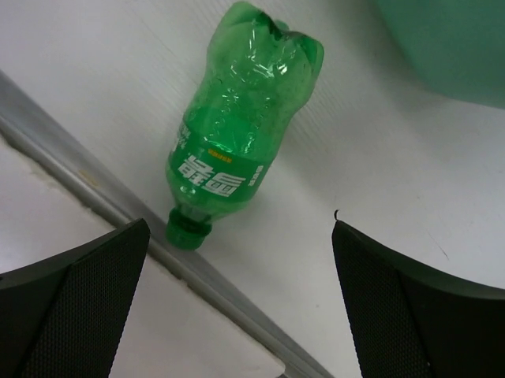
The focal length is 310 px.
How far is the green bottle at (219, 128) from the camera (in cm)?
17.5
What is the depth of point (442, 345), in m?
0.064
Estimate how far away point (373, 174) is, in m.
0.236
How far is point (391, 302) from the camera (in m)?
0.087
